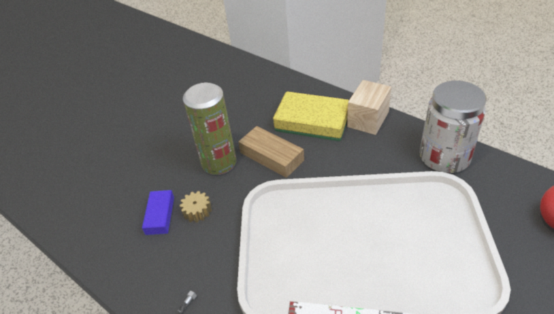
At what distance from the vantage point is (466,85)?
0.620m

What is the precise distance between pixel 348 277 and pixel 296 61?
39.67 inches

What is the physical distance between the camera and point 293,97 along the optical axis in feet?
2.529

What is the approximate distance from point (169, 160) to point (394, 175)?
1.108 feet

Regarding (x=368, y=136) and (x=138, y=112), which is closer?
(x=368, y=136)

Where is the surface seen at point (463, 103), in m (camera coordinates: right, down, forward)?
(0.235, -0.067, 0.595)

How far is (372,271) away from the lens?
56.4 centimetres

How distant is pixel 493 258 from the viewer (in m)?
0.550

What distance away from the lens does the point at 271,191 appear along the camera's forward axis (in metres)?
0.666

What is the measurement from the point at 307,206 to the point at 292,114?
0.166 meters

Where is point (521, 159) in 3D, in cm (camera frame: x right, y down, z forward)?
(34.8, 0.3, 67.5)

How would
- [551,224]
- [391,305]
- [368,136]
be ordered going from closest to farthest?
[391,305], [551,224], [368,136]

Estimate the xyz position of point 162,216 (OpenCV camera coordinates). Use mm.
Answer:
(-152, 80, 630)

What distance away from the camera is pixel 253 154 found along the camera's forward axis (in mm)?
708

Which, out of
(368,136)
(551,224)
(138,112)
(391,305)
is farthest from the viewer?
(138,112)

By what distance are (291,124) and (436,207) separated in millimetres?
248

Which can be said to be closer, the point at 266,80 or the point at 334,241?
the point at 334,241

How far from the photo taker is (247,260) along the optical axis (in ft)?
1.934

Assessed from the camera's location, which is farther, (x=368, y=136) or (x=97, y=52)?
(x=97, y=52)

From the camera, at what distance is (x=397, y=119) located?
2.477 ft

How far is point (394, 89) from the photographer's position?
2.003m

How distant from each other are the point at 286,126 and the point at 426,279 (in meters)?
0.313

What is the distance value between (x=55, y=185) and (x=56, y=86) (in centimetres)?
26.8
